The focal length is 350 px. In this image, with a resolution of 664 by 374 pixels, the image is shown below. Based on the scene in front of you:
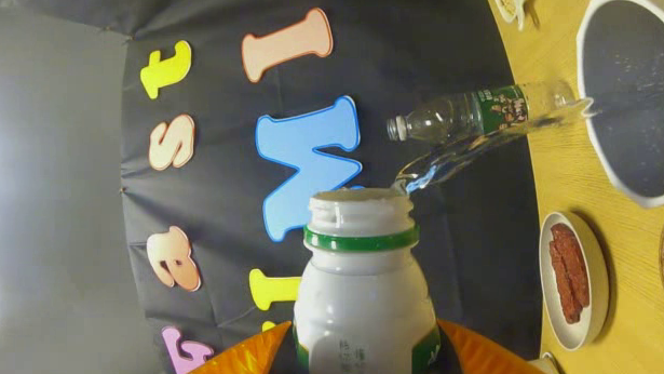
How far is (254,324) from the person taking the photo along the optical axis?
93.0 centimetres

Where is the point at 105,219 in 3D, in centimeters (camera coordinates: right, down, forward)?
(-94.8, 15.6, 125.2)

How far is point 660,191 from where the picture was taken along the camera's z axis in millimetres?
70

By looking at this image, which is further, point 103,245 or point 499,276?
point 103,245

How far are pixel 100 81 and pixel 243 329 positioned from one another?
3.854 feet

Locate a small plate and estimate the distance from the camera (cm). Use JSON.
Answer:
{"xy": [573, 278], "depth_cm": 34.8}

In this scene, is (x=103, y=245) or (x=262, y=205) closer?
(x=262, y=205)

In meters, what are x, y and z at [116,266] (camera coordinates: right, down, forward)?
(-0.949, 0.390, 1.301)

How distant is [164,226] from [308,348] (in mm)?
1087

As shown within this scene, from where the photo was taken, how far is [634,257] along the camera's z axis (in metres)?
0.237

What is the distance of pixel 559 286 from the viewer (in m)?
0.391

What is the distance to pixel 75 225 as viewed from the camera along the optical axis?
1.116 meters

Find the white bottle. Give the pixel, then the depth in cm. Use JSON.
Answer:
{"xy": [364, 345], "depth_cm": 9.8}

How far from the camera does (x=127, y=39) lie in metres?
1.038

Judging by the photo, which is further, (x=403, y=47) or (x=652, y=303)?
(x=403, y=47)

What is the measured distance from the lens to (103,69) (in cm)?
113.0

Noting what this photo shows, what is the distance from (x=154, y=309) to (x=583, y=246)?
1280 millimetres

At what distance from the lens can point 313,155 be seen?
84.7cm

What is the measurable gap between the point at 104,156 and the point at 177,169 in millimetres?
508
